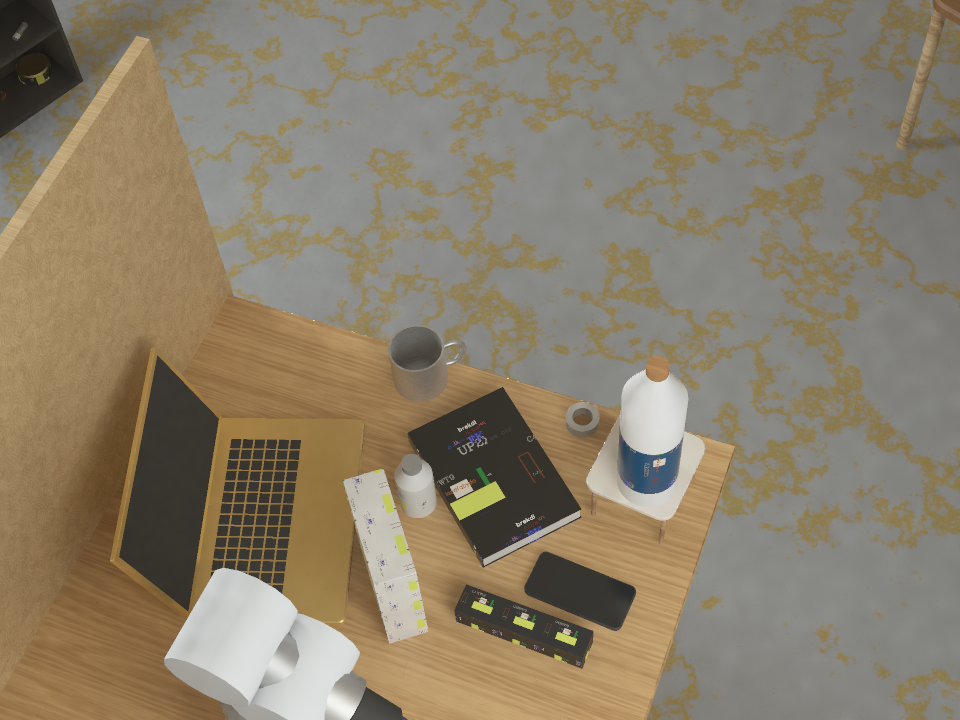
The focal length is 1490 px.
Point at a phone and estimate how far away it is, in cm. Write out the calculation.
Pixel: (580, 591)
Edges: (532, 570), (628, 610)
Size in the image = √((628 - 532)² + (610 - 570)²) = 104 px
Physical size ≈ 15.3 cm
Distance = focal length × physical size / size in the image = 1490 × 15.3 / 104 = 219.2 cm
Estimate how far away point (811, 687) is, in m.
2.758
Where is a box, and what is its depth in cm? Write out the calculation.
Pixel: (524, 626)
Edges: (458, 601), (589, 650)
Size in the image = √((589 - 458)² + (650 - 601)²) = 140 px
Physical size ≈ 20.1 cm
Distance = focal length × physical size / size in the image = 1490 × 20.1 / 140 = 213.9 cm
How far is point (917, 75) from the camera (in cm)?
323.8
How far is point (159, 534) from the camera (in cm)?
213.6
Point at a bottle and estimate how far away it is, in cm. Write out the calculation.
Pixel: (651, 434)
Edges: (620, 429), (683, 433)
Size in the image = √((683 - 620)² + (433 - 429)²) = 63 px
Physical size ≈ 8.4 cm
Distance = focal length × physical size / size in the image = 1490 × 8.4 / 63 = 198.7 cm
